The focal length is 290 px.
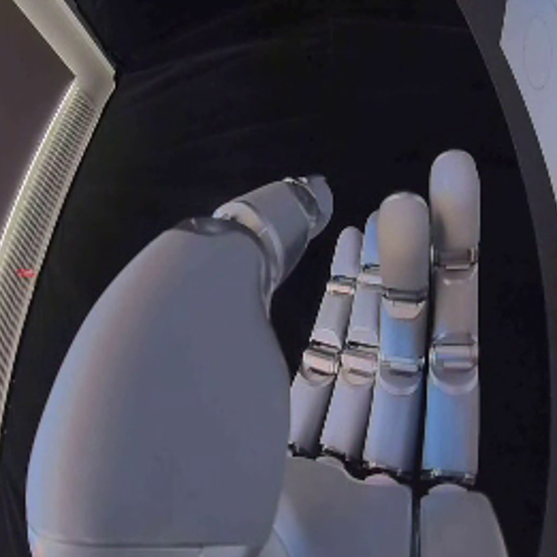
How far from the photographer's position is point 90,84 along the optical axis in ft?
4.690

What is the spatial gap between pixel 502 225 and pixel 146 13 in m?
1.823

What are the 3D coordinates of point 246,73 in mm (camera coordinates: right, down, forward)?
(-112, -616, 985)

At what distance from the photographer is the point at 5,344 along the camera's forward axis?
99.0 cm

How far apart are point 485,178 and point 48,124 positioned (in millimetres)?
2006

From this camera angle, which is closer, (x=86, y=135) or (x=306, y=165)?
(x=306, y=165)

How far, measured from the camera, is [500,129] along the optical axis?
609 mm

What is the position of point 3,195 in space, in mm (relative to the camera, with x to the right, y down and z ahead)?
(-1403, -359, 1048)

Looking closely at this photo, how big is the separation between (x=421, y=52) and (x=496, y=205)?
18.67 inches

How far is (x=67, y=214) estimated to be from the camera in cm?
117.8

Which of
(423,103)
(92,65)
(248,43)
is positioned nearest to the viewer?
(423,103)

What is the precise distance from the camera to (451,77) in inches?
27.68

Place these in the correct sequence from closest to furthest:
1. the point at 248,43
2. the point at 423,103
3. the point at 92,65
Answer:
the point at 423,103 → the point at 248,43 → the point at 92,65

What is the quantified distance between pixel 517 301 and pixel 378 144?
0.457m

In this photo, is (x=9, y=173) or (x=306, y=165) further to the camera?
(x=9, y=173)

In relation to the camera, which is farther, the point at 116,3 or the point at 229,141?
the point at 116,3

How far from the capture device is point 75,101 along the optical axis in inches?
53.01

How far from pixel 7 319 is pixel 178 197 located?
3.426 ft

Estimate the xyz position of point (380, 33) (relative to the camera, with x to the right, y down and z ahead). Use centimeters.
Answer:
(35.9, -67.0, 83.3)

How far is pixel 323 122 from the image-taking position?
799 mm

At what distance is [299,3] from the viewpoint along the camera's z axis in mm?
1019

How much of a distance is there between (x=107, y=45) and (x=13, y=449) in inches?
76.96

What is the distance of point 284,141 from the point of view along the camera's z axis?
32.41 inches
